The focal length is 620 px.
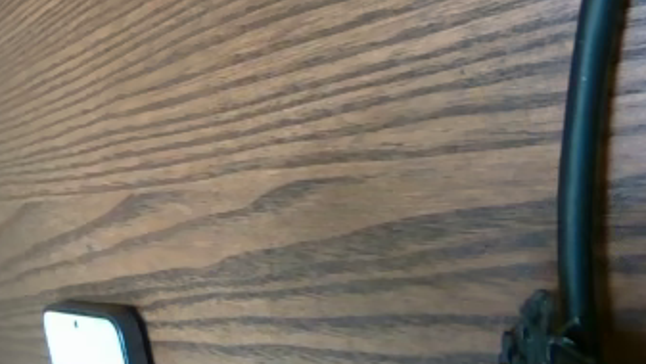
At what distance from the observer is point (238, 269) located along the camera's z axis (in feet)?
0.55

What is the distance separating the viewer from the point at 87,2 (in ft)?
0.66

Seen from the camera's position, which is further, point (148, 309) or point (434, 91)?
point (148, 309)

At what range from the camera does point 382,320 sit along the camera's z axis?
13.7 cm

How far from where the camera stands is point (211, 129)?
6.49 inches

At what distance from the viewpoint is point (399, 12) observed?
12.0cm

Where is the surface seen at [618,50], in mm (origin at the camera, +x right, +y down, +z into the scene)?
(42, -19, 97)

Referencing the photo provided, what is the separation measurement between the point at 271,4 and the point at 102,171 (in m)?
0.10

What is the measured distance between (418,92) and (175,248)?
0.321ft

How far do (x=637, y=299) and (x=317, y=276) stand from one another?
0.213 feet

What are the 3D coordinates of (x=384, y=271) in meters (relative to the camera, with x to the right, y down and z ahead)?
(0.012, 0.018, 0.134)

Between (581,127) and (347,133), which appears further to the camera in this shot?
(347,133)

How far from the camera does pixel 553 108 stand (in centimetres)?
10.5

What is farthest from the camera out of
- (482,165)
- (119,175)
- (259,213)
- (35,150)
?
(35,150)

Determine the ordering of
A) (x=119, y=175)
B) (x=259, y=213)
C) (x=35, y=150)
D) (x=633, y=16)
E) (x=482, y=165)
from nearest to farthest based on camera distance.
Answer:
(x=633, y=16)
(x=482, y=165)
(x=259, y=213)
(x=119, y=175)
(x=35, y=150)

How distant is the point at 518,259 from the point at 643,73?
0.04 m

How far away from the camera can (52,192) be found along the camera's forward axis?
9.59 inches

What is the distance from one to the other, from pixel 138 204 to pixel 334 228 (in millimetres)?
82

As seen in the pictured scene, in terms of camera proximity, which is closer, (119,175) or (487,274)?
(487,274)

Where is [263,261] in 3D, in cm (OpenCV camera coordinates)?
(-1.5, 2.0, 15.9)

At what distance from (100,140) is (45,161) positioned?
5.3cm

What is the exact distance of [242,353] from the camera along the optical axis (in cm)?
17.3

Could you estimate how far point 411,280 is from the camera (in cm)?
13.0
